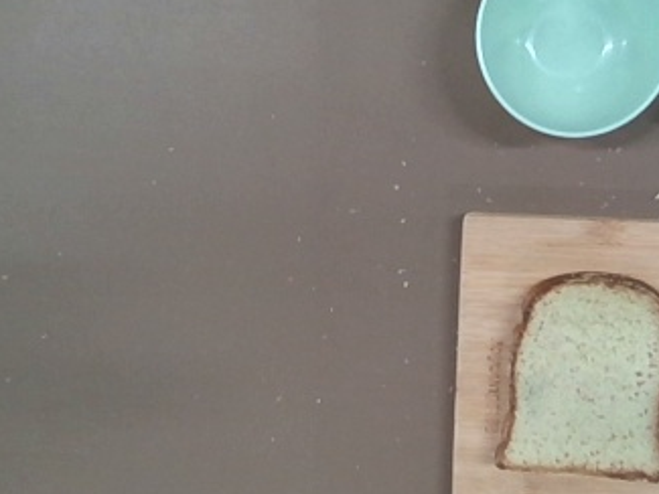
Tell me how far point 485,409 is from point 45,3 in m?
0.406

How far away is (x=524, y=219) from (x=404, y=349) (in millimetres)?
127

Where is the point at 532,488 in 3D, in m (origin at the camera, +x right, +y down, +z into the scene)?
(0.144, 0.174, 0.544)

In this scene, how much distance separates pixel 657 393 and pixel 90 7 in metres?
0.464

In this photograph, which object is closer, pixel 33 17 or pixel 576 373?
pixel 576 373

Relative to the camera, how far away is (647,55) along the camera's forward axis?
451 mm

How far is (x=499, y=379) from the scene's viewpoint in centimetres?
53.3

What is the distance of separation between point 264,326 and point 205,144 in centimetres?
13.3

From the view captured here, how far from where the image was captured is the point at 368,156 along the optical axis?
53.6cm

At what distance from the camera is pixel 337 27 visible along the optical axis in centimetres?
52.4

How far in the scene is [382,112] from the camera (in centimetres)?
52.8

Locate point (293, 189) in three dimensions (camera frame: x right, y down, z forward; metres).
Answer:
(-0.023, -0.039, 0.550)

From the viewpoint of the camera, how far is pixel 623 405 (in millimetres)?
517

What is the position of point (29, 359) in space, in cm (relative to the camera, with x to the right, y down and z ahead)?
(-21.6, 8.3, 61.3)

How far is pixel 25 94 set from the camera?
57.4 cm

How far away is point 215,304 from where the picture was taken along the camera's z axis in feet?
1.891

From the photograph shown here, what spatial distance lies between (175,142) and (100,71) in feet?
0.224

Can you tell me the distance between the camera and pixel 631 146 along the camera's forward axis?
0.500m

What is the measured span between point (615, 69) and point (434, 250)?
0.553 ft

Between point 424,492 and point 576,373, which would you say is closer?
point 576,373

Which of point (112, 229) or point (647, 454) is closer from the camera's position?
point (647, 454)
